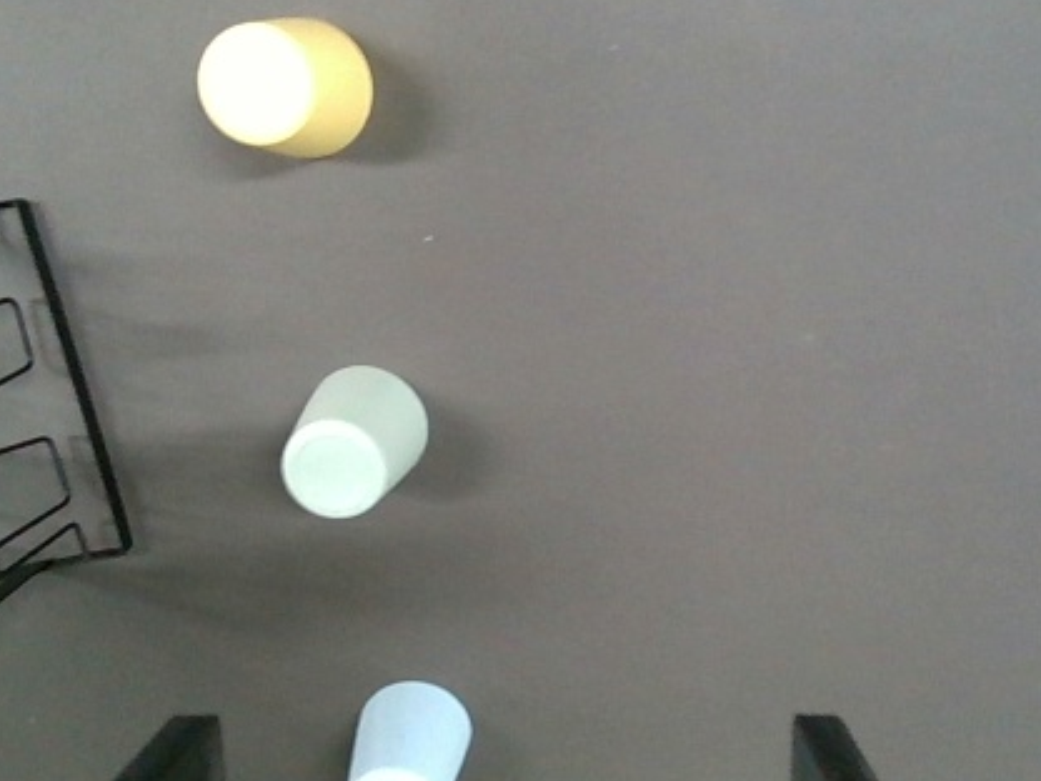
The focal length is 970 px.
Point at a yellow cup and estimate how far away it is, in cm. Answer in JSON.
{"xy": [281, 81], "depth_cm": 46.3}
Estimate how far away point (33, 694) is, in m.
0.659
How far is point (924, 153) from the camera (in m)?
0.547
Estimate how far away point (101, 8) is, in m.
0.532
